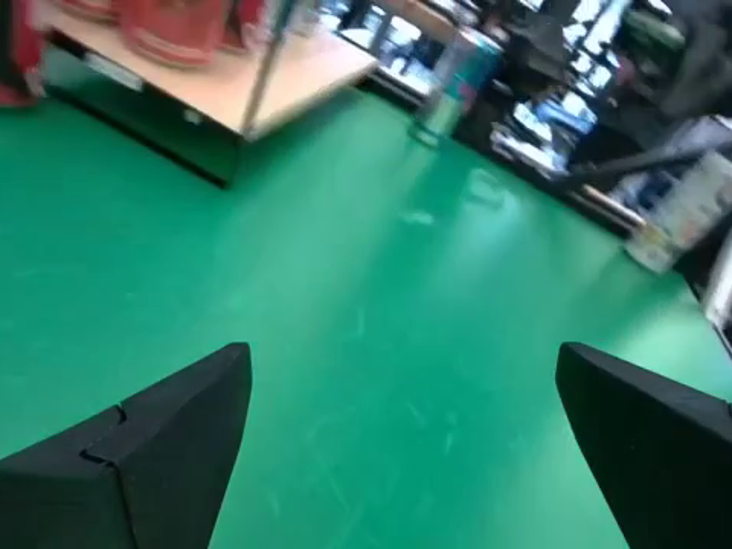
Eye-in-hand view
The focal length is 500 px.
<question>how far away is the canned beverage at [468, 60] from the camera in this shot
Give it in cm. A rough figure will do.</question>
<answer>Around 58 cm.</answer>
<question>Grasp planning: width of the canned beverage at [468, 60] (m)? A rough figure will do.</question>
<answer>Around 0.06 m.</answer>
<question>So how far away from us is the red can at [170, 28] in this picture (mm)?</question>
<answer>Around 331 mm.</answer>
